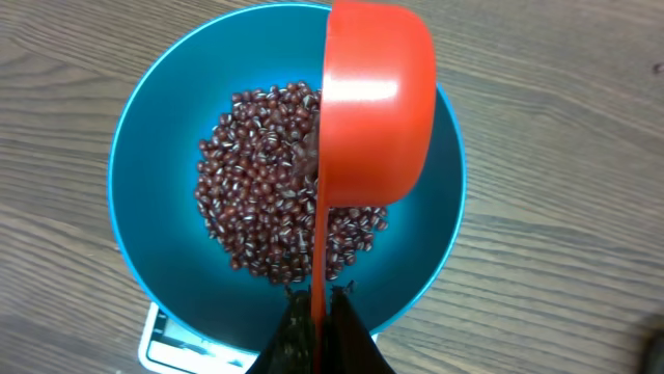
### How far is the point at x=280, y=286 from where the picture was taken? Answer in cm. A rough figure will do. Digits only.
20

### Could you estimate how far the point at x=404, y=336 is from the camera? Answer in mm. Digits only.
243

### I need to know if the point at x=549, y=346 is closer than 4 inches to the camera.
Nope

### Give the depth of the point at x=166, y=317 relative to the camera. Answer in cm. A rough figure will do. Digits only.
23

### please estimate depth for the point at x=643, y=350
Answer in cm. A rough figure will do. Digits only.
24

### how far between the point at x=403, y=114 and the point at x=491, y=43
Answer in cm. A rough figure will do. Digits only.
24

